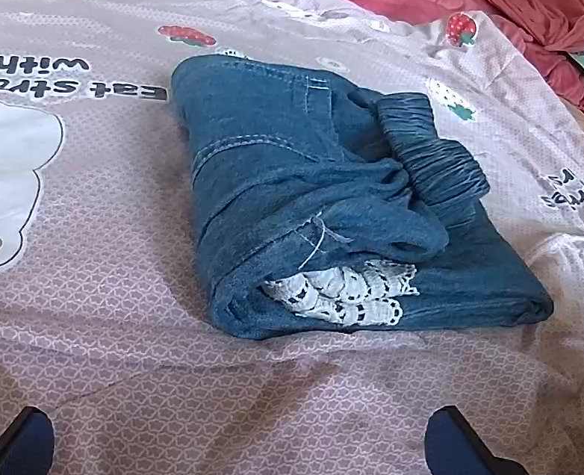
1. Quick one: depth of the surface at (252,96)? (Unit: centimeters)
Somewhere near 22 centimeters.
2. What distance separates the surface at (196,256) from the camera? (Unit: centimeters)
I'd say 17 centimeters.
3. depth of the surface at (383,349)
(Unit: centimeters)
The depth is 18 centimeters.
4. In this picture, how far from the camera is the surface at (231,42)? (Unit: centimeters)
Its depth is about 42 centimeters.
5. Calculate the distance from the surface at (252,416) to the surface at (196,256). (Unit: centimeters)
approx 6 centimeters
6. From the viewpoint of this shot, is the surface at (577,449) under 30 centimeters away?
Yes
